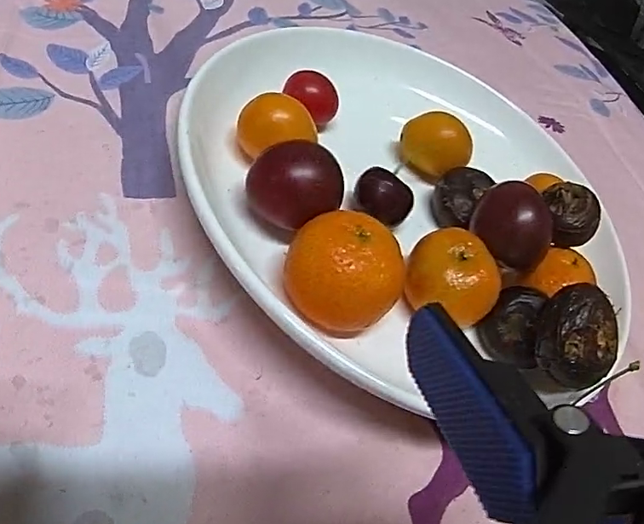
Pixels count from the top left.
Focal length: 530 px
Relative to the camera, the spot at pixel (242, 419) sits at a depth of 176 mm.
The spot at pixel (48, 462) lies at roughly 139 mm from the camera.
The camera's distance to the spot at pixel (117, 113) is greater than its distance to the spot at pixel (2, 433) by 103 mm.
